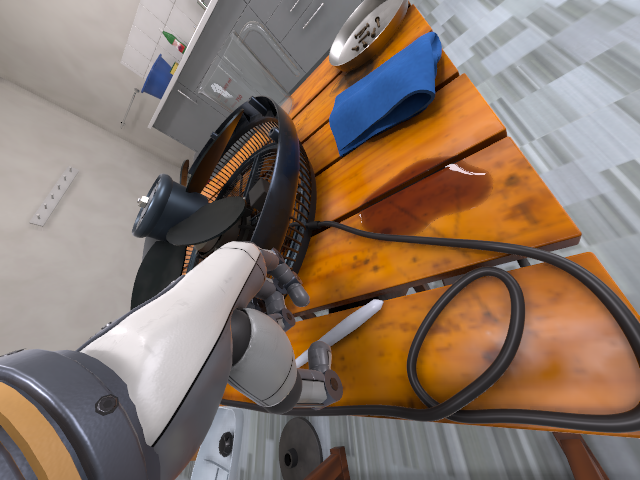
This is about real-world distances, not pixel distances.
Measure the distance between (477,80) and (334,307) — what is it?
4.254 feet

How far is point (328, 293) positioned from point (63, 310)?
10.002 ft

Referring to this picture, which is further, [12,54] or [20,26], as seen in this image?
[12,54]

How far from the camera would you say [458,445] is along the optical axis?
657mm

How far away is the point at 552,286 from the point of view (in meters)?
0.13

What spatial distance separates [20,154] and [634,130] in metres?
4.20

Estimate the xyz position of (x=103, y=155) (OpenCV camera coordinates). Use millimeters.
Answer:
(-2660, -1038, 2777)

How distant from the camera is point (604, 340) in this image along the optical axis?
0.11 meters

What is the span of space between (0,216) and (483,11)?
12.648 feet

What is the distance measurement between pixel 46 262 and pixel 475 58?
359.7 centimetres

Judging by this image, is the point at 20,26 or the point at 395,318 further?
the point at 20,26

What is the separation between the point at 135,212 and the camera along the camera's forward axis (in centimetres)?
281.0

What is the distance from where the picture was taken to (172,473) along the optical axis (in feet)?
0.19

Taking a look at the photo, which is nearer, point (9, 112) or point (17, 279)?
point (17, 279)

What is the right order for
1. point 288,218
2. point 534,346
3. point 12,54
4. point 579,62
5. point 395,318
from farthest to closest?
1. point 12,54
2. point 579,62
3. point 288,218
4. point 395,318
5. point 534,346

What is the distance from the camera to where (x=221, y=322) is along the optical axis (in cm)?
8.1

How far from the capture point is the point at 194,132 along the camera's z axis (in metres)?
2.38

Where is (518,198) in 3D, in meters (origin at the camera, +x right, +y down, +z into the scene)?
(0.138, -0.029, 0.157)

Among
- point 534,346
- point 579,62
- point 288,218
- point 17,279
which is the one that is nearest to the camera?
point 534,346

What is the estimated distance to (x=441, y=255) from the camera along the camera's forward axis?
0.18 metres

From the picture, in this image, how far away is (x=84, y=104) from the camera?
2.62 m

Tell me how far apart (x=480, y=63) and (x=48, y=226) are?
3635 mm

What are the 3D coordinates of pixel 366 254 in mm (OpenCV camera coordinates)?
(46, 14, 226)
